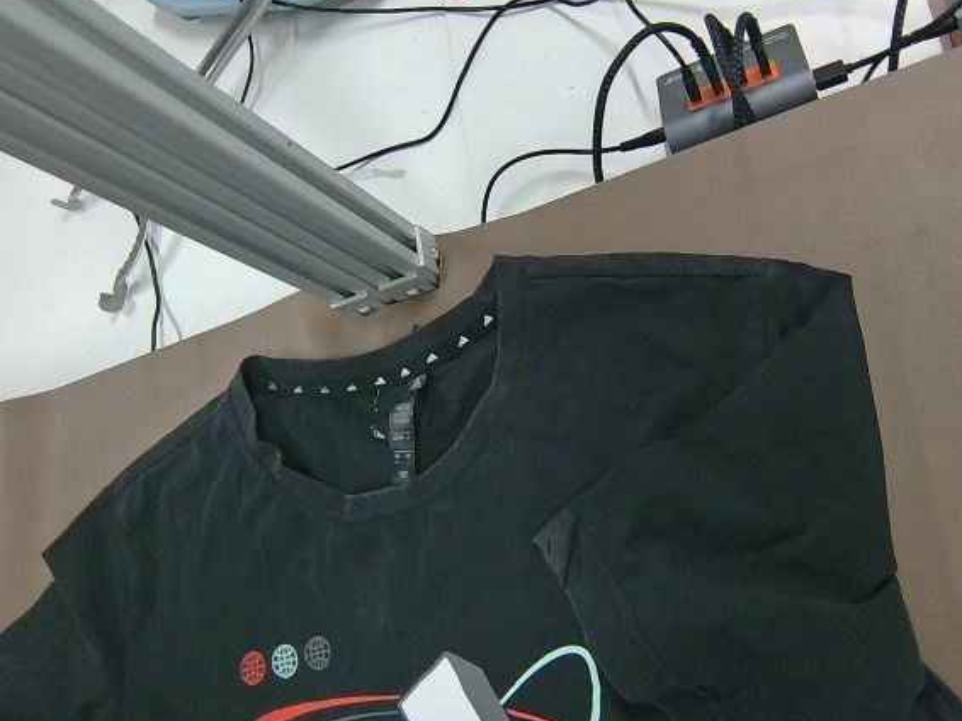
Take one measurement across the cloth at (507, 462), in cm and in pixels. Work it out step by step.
True span ≈ 22.9 cm
Edges: (507, 259), (507, 711)
Apparent span = 711 − 259 = 452 px
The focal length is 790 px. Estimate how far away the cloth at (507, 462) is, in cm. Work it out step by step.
Distance from the camera = focal length × true span ÷ apparent span = 790 × 22.9 ÷ 452 = 40.0 cm
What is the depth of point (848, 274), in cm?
36.1
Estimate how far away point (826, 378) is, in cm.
35.0
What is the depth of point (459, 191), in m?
0.60
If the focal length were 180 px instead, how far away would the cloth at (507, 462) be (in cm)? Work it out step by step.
Distance from the camera = focal length × true span ÷ apparent span = 180 × 22.9 ÷ 452 = 9.1 cm
